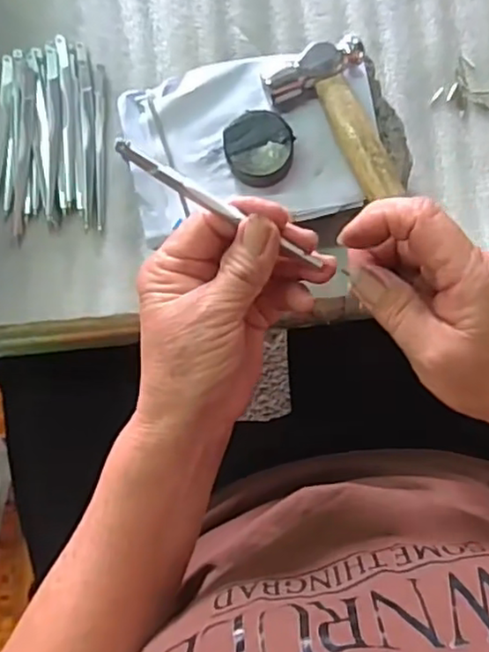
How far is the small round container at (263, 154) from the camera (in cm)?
36.6
